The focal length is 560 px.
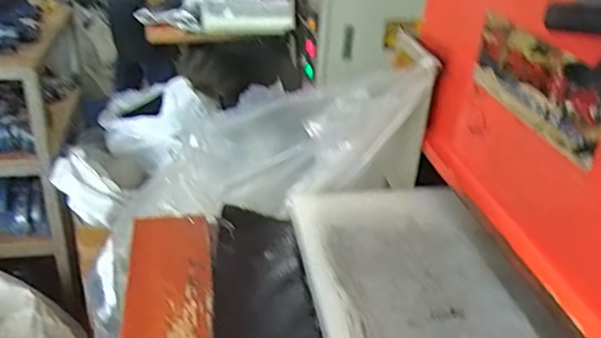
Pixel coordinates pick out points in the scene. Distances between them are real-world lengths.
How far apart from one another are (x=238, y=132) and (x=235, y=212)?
394 millimetres

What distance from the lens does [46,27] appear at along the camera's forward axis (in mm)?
1435

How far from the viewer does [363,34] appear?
1.408m

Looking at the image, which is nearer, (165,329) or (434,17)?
(165,329)

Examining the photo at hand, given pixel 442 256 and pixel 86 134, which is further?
pixel 86 134

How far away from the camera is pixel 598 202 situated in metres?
0.590

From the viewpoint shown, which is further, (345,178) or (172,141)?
(172,141)

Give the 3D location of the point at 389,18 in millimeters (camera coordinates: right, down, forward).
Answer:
(210, -355, 1331)

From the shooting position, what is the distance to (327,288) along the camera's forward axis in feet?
2.424

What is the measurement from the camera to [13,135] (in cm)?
146.9

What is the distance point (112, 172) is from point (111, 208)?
0.796ft

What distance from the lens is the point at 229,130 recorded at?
1.234 meters

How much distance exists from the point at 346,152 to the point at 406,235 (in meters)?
0.172

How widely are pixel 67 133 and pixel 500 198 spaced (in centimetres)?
146.2

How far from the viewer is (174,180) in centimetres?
116.6

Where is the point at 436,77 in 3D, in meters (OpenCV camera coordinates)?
(0.222, -0.150, 0.923)

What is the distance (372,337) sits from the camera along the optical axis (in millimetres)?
662

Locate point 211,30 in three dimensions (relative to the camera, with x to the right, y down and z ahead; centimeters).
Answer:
(-27.4, -42.6, 173.5)

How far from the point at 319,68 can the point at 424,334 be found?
89.4 centimetres

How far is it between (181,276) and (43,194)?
1005 millimetres

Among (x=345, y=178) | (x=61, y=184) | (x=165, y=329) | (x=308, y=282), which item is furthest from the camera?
(x=61, y=184)

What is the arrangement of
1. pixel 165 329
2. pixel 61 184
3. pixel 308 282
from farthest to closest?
pixel 61 184, pixel 308 282, pixel 165 329

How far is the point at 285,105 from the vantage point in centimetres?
109.7
